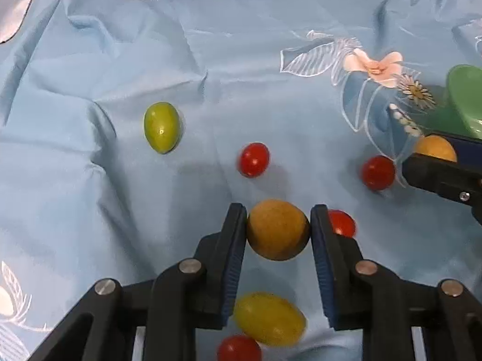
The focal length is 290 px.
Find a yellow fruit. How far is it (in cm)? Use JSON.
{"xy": [270, 319], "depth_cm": 14.3}
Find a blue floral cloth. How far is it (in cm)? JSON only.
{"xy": [235, 60], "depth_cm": 28.6}
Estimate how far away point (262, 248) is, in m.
0.106
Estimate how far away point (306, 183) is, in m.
0.242
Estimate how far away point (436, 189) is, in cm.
12.2
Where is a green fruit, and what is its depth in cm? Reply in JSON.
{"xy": [161, 128], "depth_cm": 22.0}
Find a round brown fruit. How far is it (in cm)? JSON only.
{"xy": [278, 230], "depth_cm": 10.5}
